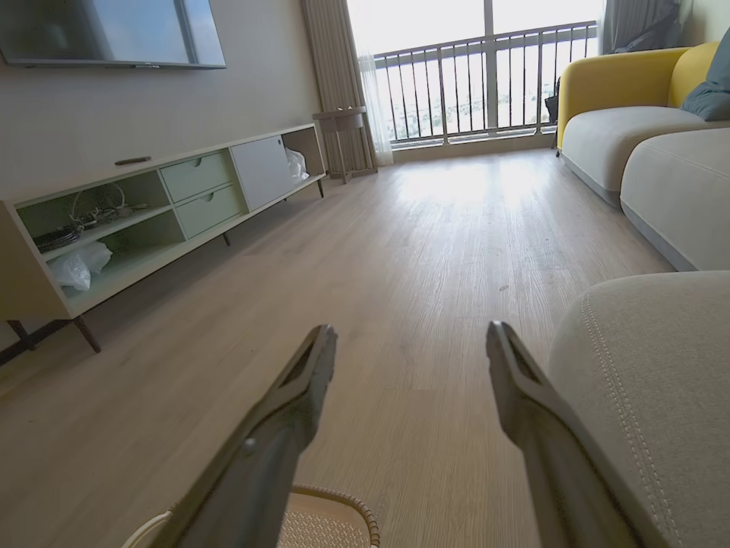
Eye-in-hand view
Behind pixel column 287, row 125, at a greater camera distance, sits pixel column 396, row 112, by 65 centimetres.
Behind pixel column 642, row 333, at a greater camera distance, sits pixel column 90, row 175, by 103 centimetres.
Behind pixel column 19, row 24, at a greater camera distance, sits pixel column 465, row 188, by 95 centimetres.
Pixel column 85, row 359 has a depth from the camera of 127 centimetres.
